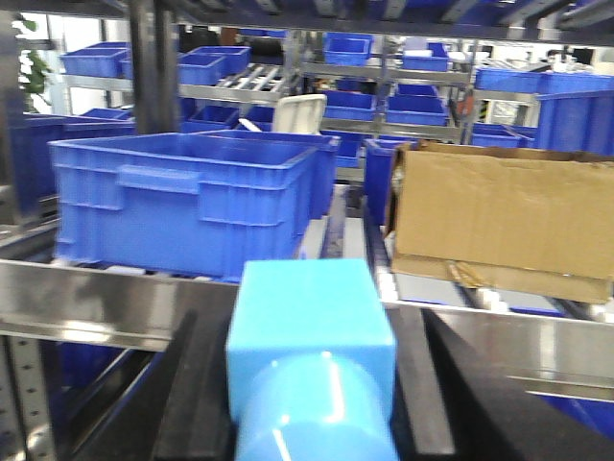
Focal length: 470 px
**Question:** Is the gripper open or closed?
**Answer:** I can't tell for sure, because the gripper's fingers are blurry and partly hidden at the bottom of the photo.

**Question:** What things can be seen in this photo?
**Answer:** There are blue plastic bins, a brown cardboard box, metal shelving with rails, and a blurry light-blue object close to the camera.

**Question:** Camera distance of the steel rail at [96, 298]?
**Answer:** 57.0 centimetres

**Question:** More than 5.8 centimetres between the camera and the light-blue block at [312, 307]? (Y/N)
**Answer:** Y

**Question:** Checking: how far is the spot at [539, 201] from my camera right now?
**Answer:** 63.2 centimetres

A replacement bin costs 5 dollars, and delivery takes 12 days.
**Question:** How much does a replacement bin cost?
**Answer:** 5 dollars

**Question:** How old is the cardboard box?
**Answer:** The photo can't show how old the cardboard box is.

